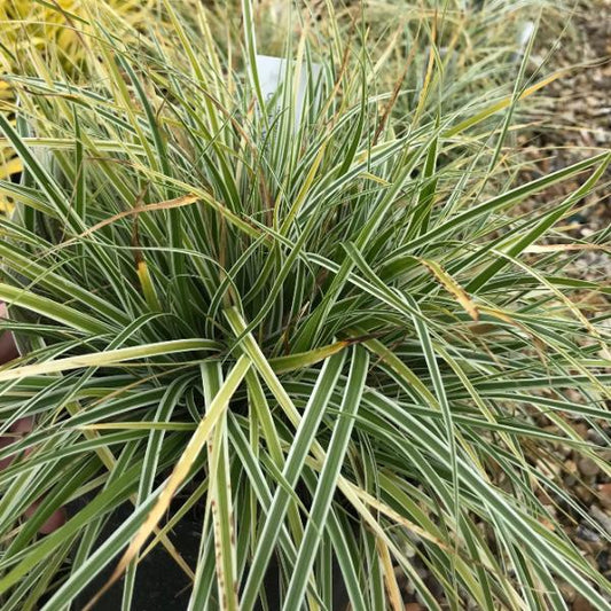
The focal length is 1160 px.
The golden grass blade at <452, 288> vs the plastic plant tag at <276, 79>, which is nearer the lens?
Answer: golden grass blade
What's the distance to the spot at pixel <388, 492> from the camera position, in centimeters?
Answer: 76.0
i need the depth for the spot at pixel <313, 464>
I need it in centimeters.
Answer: 73.2
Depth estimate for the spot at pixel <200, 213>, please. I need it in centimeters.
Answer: 80.4
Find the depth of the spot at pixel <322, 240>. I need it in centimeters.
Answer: 84.7
